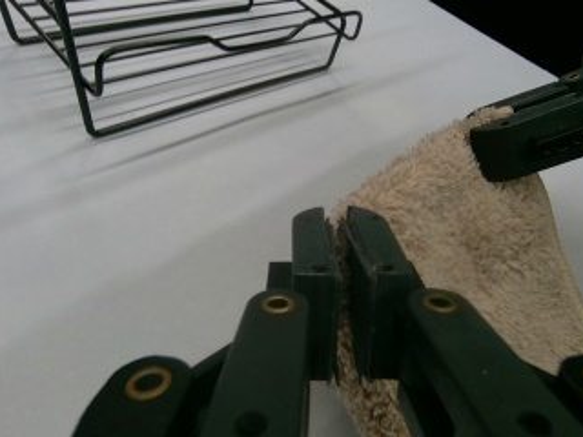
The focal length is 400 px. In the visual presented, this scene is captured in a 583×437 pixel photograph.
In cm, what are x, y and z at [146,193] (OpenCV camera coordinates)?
(-7.5, -1.3, 20.5)

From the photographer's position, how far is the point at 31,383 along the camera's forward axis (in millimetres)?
140

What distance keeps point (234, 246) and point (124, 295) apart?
0.054 meters

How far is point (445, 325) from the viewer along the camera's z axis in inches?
2.43

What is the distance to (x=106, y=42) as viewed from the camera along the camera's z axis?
11.19 inches

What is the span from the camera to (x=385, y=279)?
74 mm

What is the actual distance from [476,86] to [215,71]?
24.5cm

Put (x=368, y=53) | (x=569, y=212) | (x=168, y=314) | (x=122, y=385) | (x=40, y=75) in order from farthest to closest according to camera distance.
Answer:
(x=368, y=53) > (x=569, y=212) > (x=40, y=75) > (x=168, y=314) > (x=122, y=385)

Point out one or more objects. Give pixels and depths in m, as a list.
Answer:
- towel (476,226): 0.140 m
- rack (184,55): 0.296 m

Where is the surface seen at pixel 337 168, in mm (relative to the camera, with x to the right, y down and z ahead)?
(29, -32, 250)

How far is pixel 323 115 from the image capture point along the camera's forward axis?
0.932 ft

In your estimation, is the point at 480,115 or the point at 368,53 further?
the point at 368,53

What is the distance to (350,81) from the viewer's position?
12.77 inches

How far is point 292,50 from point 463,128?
22.4 cm

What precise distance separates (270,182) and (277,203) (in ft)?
0.050

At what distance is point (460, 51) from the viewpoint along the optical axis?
1.364 ft

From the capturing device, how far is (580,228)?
26.4cm

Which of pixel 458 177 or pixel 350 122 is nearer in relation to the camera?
pixel 458 177
